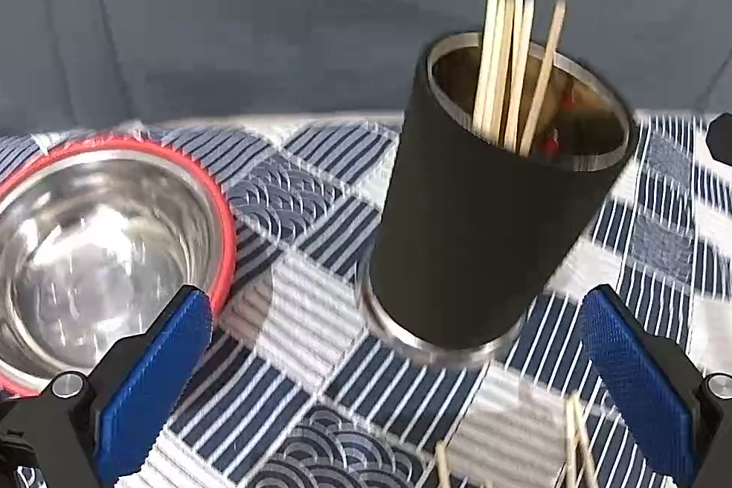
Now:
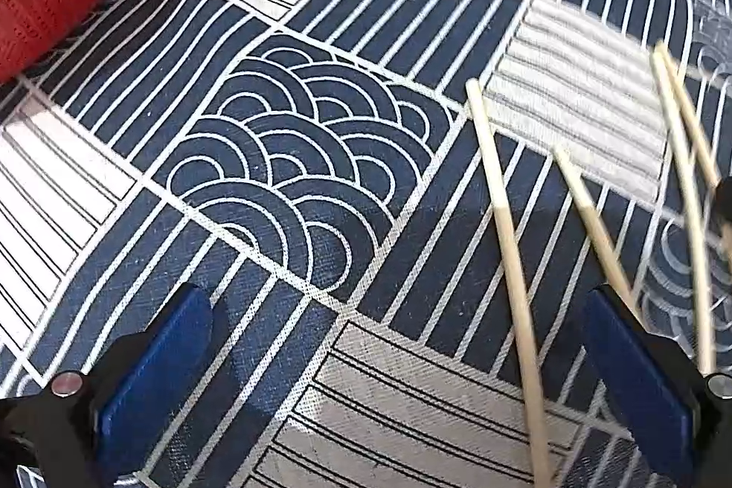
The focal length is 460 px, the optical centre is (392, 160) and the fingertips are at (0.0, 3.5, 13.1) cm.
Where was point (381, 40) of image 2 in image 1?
[385, 410]
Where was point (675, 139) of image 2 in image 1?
[568, 466]
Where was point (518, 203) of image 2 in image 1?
out of view
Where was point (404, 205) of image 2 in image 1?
out of view
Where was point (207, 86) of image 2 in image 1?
[274, 436]
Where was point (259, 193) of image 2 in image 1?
out of view
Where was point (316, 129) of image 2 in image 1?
[345, 474]
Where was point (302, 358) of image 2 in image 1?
out of view
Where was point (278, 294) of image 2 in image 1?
out of view
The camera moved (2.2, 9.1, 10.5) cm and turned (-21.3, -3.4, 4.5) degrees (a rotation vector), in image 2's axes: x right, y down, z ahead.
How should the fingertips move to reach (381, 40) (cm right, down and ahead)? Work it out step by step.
Match in image 1: (385, 410)
Lens distortion: too large to triangulate
Depth ≈ 16.1 cm
Right of the camera = (x - centre x) × depth / focal length = (381 - 392) × 16.1 / 460 = -0.4 cm
Down from the camera = (y - centre y) × depth / focal length = (40 - 160) × 16.1 / 460 = -4.2 cm
From the fingertips = (right, down, depth) - fingertips = (-0.4, -4.2, 16.1) - (0.0, 3.5, 13.1) = (-0.4, -7.7, 3.0) cm
Between the fingers? no
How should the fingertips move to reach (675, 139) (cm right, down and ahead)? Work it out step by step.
Match in image 1: (568, 466)
Lens distortion: too large to triangulate
Depth ≈ 15.1 cm
Right of the camera ≈ 10.7 cm
Down from the camera ≈ -0.8 cm
From the fingertips = (right, down, depth) - fingertips = (10.7, -0.8, 15.1) - (0.0, 3.5, 13.1) = (10.7, -4.3, 2.0) cm
Between the fingers? no
